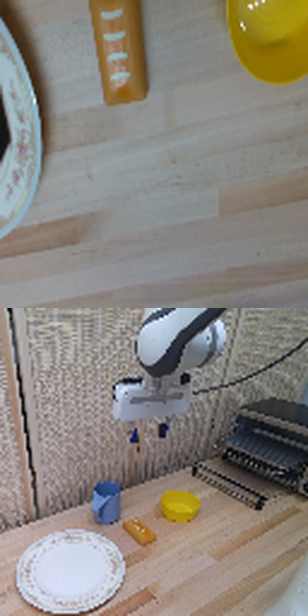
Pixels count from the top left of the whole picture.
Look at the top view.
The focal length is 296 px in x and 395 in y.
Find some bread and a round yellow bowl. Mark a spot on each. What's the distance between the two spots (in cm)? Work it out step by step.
Bread: at (119, 49), depth ~ 30.6 cm
Round yellow bowl: at (275, 37), depth ~ 32.6 cm
Gap across the image ~ 16.8 cm
Depth gap = 32.6 - 30.6 = 2.0 cm
Total distance = sqrt(gap across the image**2 + depth gap**2) = sqrt(16.8**2 + 2.0**2) = 16.9 cm
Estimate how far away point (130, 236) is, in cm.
42.4
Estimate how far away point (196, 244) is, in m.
0.428
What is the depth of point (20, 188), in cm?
38.2
